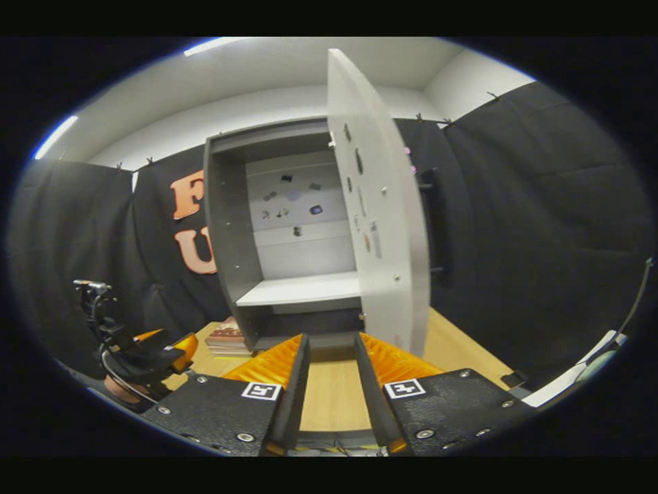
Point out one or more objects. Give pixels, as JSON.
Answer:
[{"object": "grey cabinet door", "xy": [384, 240]}]

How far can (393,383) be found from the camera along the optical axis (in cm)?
7.1

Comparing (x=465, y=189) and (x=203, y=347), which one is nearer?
(x=203, y=347)

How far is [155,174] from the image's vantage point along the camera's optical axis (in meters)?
1.05

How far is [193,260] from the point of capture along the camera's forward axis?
1.08 m

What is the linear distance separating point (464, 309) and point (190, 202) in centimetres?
184.6

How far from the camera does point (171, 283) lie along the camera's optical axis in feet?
3.46

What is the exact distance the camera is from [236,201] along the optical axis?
0.77 metres

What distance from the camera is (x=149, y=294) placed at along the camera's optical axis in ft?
3.01

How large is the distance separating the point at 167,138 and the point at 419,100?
2.45m

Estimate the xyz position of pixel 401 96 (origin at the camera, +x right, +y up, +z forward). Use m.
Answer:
(0.719, 1.701, 1.569)

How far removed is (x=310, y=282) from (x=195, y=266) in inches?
29.13

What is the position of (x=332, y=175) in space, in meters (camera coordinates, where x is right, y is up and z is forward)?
(0.018, 0.369, 0.947)

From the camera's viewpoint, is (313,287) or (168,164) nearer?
(313,287)

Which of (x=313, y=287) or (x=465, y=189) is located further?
(x=465, y=189)

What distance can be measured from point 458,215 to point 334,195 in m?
0.76

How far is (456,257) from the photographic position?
1134 mm

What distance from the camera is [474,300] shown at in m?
1.13
